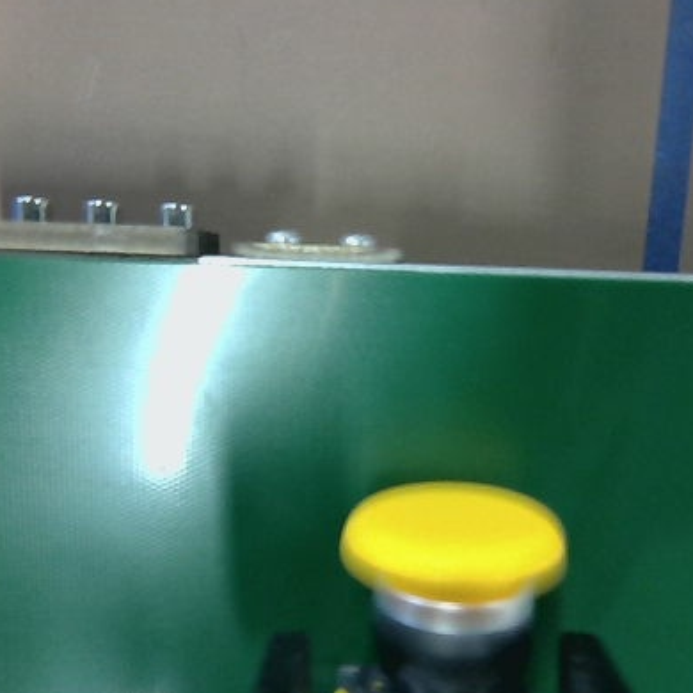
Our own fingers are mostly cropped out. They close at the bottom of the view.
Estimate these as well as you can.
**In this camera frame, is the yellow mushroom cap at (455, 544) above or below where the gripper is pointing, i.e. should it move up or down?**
Up

